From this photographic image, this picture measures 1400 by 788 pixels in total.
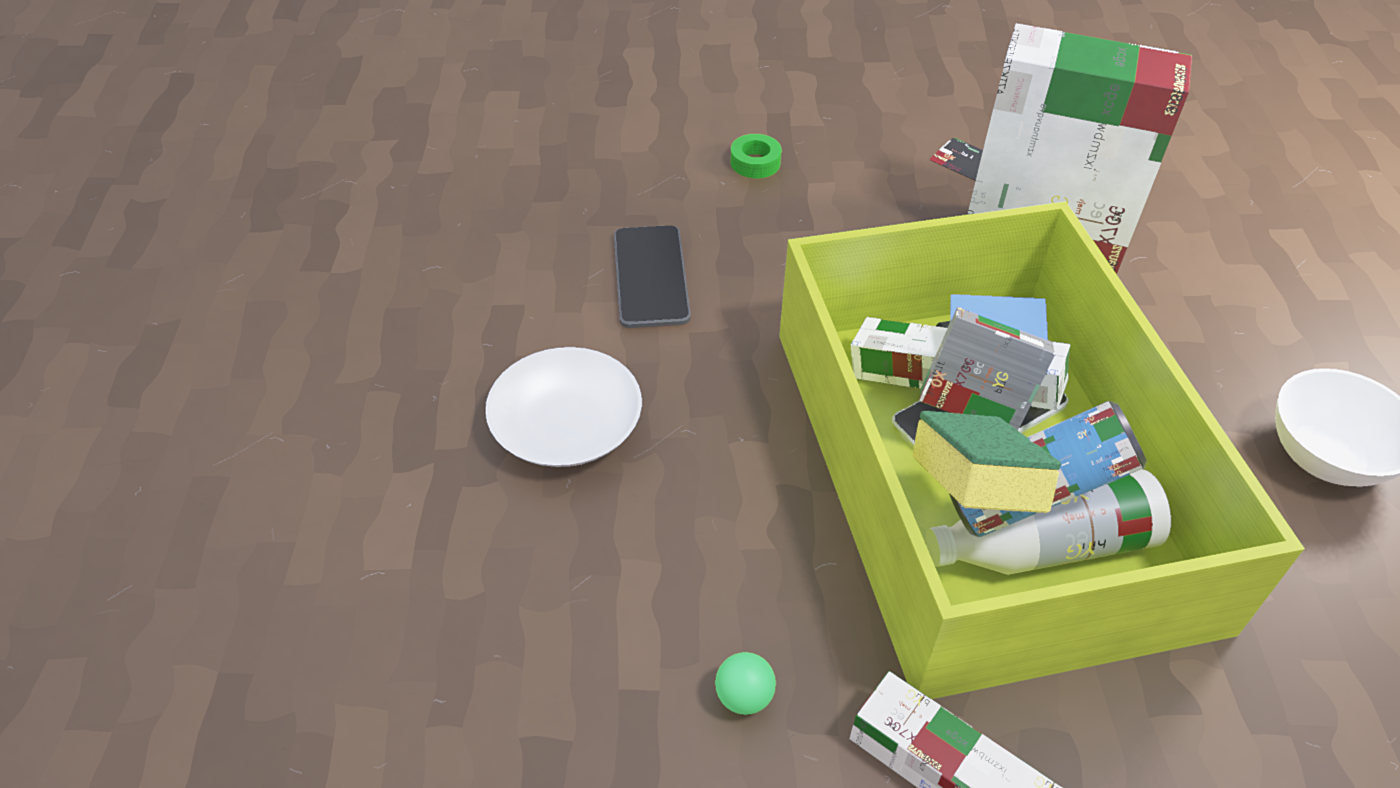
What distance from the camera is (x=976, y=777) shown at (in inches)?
28.44

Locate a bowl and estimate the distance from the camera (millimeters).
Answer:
(1340, 427), 967 millimeters

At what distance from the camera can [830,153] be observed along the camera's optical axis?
4.048ft

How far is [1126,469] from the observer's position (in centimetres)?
77.1

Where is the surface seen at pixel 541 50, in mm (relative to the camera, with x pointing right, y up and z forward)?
(-198, 428, 1368)

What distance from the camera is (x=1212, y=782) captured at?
2.500 ft

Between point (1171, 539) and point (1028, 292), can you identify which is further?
point (1028, 292)

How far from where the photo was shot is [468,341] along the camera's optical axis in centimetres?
103.6

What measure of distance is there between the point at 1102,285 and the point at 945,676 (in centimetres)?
37.4

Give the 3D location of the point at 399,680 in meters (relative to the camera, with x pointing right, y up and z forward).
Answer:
(-0.221, -0.211, 0.807)

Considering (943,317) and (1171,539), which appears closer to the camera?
(1171,539)

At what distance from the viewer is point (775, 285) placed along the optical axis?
42.92 inches

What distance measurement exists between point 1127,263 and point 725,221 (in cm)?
41.3

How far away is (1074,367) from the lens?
100.7 centimetres

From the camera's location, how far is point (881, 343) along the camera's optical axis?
96.9cm

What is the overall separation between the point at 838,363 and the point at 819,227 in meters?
0.33

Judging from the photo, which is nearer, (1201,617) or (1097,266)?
(1201,617)

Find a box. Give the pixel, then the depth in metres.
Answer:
[986, 369], 0.879 metres

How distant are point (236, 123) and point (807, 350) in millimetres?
751
